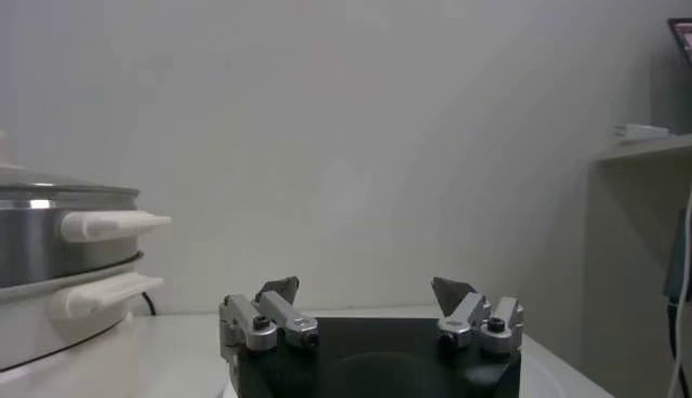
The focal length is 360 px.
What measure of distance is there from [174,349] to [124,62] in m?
0.51

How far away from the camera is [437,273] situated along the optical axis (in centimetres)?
69.7

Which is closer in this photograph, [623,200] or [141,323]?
[141,323]

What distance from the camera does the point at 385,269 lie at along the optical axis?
2.257 ft

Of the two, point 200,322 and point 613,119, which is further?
point 613,119

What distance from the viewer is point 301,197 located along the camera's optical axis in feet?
2.20

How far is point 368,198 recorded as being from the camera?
680 mm

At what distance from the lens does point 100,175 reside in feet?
2.15

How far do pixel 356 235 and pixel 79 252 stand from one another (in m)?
0.45

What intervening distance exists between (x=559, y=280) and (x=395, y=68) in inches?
21.35

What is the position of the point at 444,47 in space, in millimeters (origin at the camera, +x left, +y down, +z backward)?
(-183, -296, -680)

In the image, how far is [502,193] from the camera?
27.66 inches

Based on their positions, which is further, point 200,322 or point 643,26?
point 643,26

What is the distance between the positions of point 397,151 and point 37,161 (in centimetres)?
67.5

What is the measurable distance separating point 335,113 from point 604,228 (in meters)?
0.60

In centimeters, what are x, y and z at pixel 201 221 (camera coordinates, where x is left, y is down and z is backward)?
(27.7, 3.8, -66.0)

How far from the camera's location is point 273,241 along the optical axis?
669 millimetres

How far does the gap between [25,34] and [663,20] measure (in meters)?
1.22

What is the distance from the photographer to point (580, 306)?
2.394 ft

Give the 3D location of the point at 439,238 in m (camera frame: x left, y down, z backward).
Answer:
(-0.176, 0.074, -0.695)

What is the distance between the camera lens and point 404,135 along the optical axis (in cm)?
68.1
